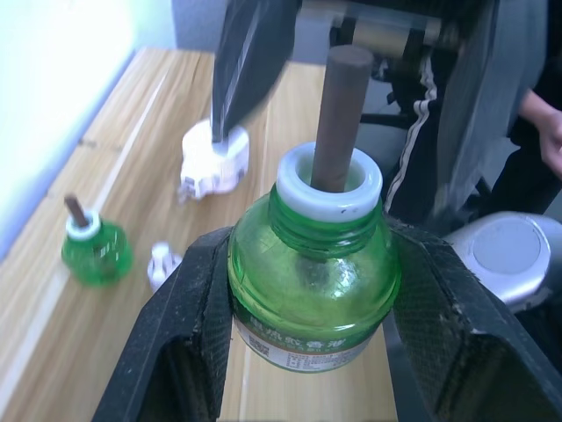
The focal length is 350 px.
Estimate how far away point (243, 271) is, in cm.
7.6
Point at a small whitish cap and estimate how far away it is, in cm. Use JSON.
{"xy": [163, 264], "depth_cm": 26.1}
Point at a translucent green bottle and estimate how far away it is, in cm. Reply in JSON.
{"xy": [306, 280], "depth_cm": 7.3}
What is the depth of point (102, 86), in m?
0.419
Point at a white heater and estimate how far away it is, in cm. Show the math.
Location: (215, 163)
Edges: (183, 159), (247, 163)
Size in the image = sqrt((247 - 183)^2 + (163 - 159)^2) = 64 px
Real size: about 6.0 cm
Distance = focal length * real size / size in the image = 350 * 6.0 / 64 = 32.8 cm
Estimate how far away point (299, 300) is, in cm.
7.2
